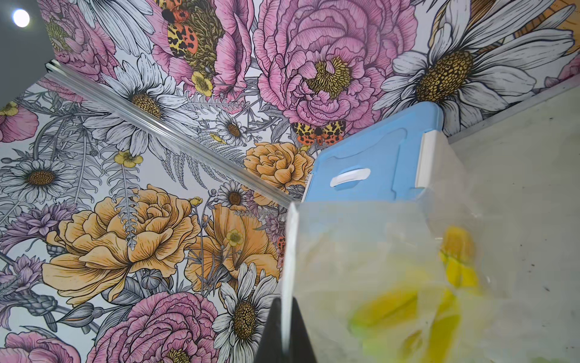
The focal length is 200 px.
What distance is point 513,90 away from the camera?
407mm

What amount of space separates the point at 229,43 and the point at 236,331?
0.740 meters

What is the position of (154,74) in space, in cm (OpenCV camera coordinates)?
(-35.5, -29.3, 55.4)

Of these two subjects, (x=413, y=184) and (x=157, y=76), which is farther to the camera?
(x=157, y=76)

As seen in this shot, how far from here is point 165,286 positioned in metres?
0.573

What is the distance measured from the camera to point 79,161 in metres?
0.560

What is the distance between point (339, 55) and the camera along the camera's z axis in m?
0.433

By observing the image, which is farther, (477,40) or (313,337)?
(477,40)

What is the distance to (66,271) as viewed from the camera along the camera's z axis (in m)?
0.480

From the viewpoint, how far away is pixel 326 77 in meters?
0.474

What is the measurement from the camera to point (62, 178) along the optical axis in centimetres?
53.1

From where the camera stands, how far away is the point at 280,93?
1.741 feet

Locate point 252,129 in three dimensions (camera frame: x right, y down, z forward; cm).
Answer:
(-10.2, -17.6, 64.1)

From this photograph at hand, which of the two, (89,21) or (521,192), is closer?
(521,192)

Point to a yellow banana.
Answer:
(391, 309)

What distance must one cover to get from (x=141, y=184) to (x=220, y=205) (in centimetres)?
24.4

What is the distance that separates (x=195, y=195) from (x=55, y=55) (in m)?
0.520

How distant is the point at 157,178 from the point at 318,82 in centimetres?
55.5
